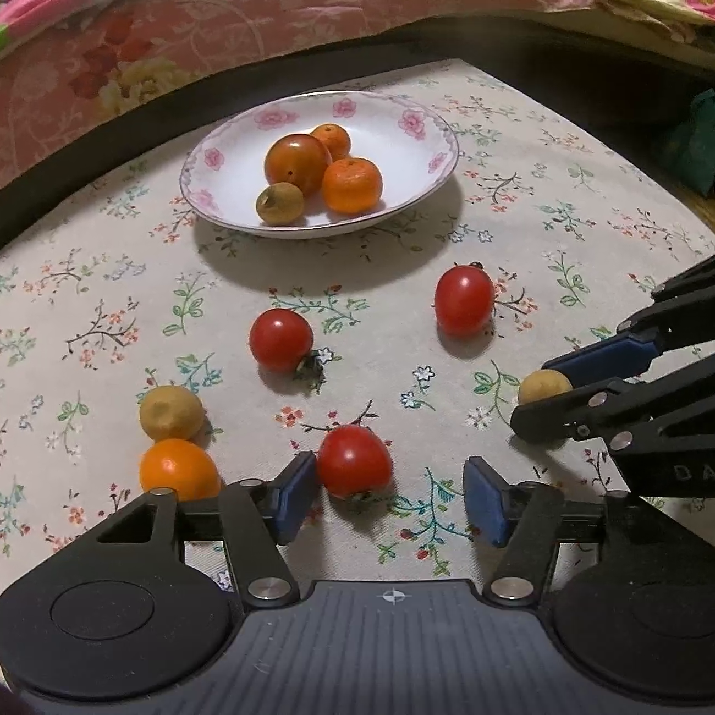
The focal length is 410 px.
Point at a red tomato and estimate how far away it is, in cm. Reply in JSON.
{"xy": [355, 461], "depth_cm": 13.8}
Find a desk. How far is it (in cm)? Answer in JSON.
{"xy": [532, 182], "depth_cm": 26.2}
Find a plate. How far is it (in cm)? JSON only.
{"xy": [433, 165], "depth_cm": 23.3}
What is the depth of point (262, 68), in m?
0.284
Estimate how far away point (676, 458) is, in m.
0.081
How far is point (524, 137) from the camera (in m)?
0.297
